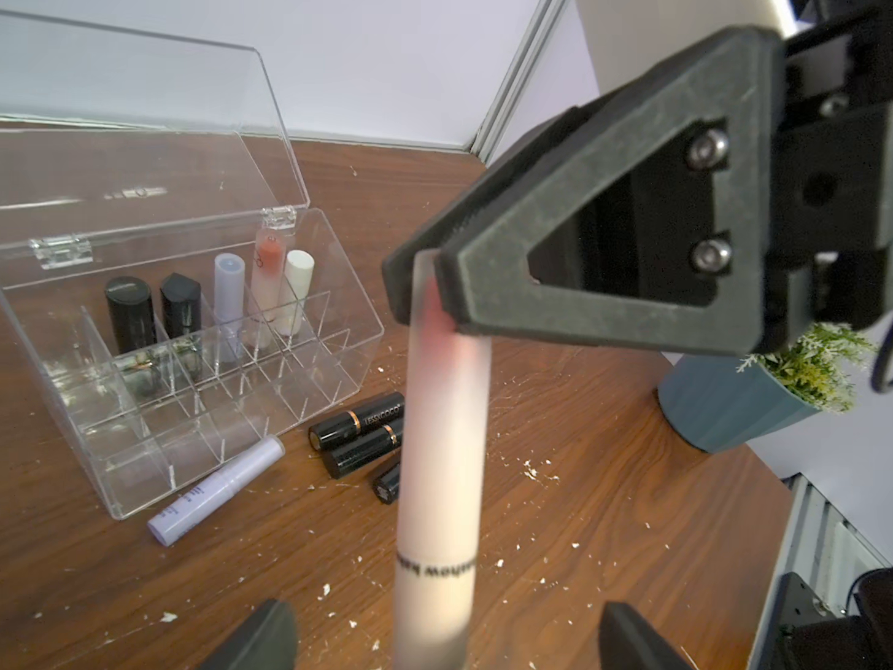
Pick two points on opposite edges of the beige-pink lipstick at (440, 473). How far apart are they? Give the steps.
Real size ≈ 1.7 cm
Edge pixels: (401, 471), (483, 476)
Size in the image = sqrt((483 - 401)^2 + (476 - 471)^2) = 82 px
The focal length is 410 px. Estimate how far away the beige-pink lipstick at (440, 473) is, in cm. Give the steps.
Distance = focal length * real size / size in the image = 410 * 1.7 / 82 = 8.5 cm
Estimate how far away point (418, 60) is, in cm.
59.0
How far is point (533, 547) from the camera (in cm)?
33.4
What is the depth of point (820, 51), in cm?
8.5
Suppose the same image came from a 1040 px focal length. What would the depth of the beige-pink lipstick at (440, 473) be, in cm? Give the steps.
Distance = focal length * real size / size in the image = 1040 * 1.7 / 82 = 21.6 cm
